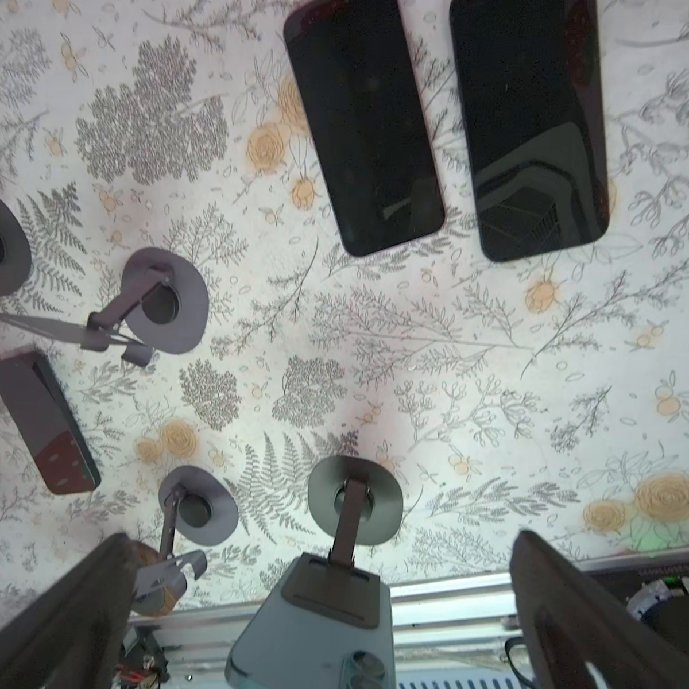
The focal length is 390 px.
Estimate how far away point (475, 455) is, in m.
0.30
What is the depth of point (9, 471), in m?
0.44
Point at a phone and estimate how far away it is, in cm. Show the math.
Position in the image: (343, 37)
Edges: (311, 135), (421, 107)
Apparent size = √((421 - 311)² + (135 - 107)²) = 114 px
Real size ≈ 7.1 cm
Depth = focal length × real size / apparent size = 390 × 7.1 / 114 = 24.3 cm
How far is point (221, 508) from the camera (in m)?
0.38
